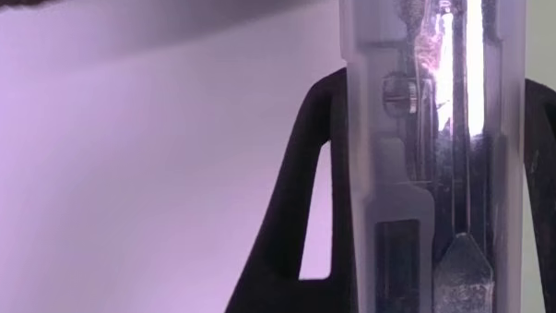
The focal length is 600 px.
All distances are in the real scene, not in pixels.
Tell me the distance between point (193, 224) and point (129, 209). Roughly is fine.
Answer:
Roughly 45mm.
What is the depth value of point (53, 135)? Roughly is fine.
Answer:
Maybe 422mm.
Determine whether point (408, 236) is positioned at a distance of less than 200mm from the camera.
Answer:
Yes
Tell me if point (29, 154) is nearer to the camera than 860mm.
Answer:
Yes
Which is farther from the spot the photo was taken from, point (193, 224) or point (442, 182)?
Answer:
Point (193, 224), I'd say.
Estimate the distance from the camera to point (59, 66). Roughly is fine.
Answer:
That's 419mm.
